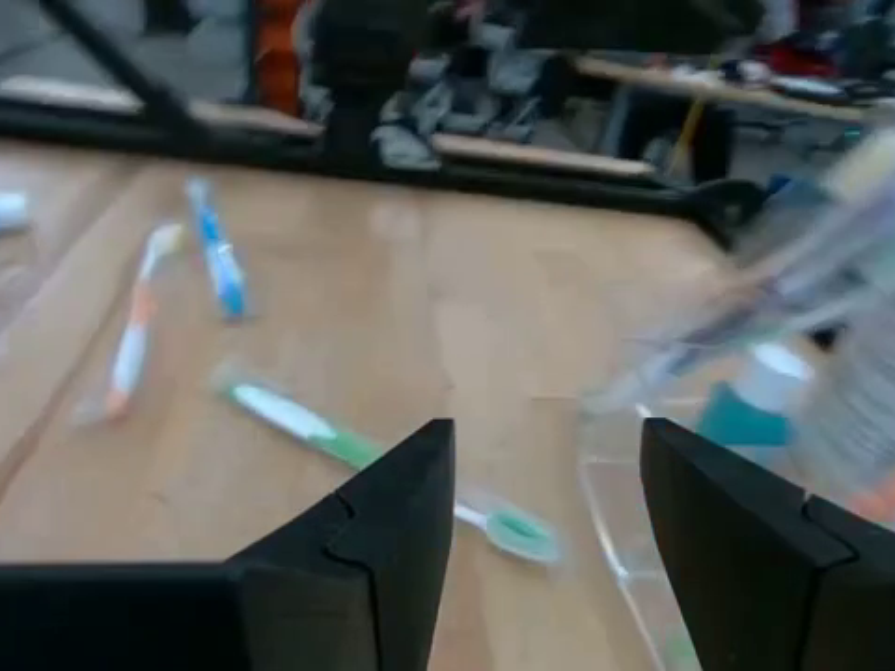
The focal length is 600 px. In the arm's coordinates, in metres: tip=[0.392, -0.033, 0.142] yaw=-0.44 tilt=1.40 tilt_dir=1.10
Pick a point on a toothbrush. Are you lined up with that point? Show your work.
Toothbrush: at (513, 530)
Spot straight below the gripper: below the image
Offset right in the image ~ 0.022 m
Offset up in the image ~ 0.094 m
Image right, in the arm's axes = (cos(yaw), sin(yaw)) = (cos(-0.44), sin(-0.44)) = (0.905, -0.426)
Image up, in the arm's axes = (-sin(yaw), cos(yaw)) = (0.426, 0.905)
Move = offset right * image right + offset up * image up = 0.022 * (0.905, -0.426) + 0.094 * (0.426, 0.905) = (0.060, 0.076) m
New position = tip + move = (0.392, -0.033) + (0.060, 0.076) = (0.452, 0.043) m
Distance to move = sqrt(0.060**2 + 0.076**2) = 0.097 m
Lined up (within 0.02 m)? 0.097 >= 0.02, so no
